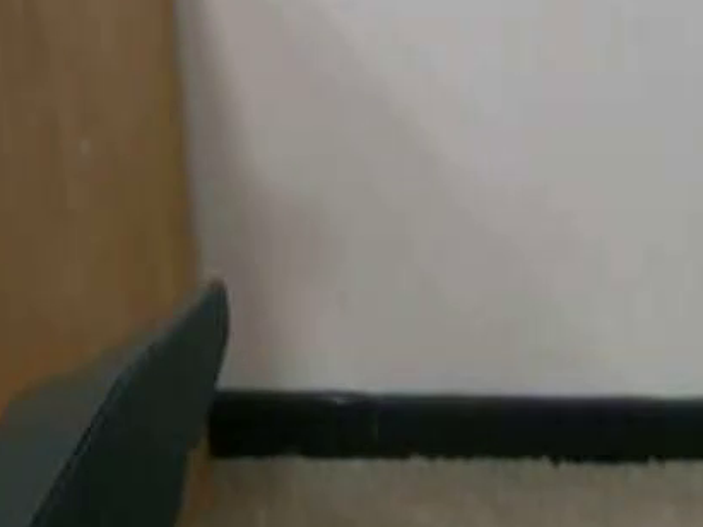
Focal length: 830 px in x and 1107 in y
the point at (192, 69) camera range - 72.8 cm.
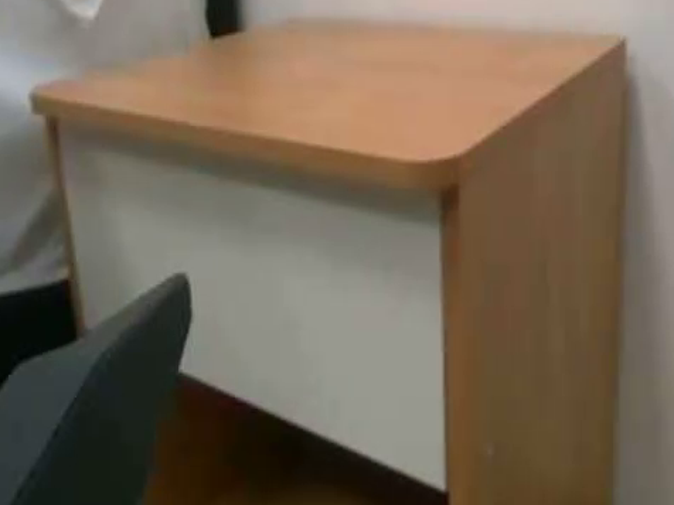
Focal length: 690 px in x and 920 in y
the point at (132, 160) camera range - 53.9 cm.
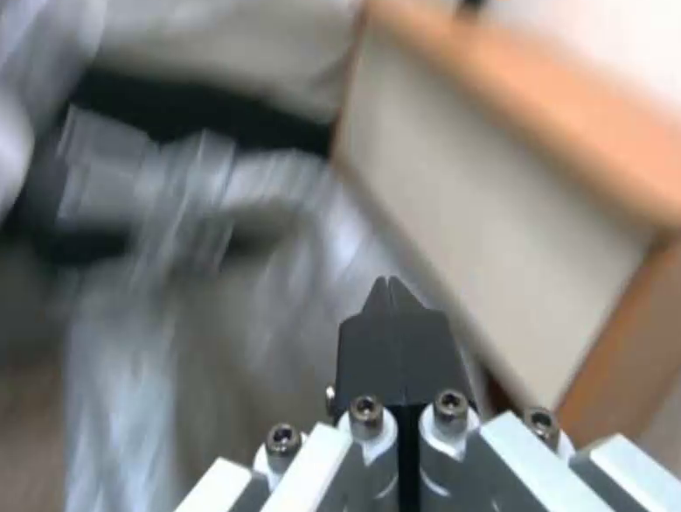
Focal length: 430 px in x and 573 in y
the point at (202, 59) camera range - 49.5 cm.
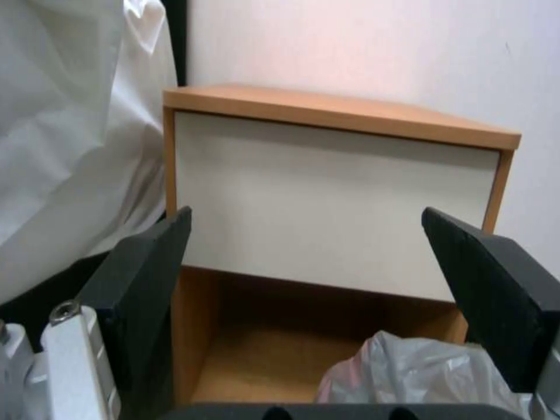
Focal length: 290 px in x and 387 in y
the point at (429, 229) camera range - 12.3 cm.
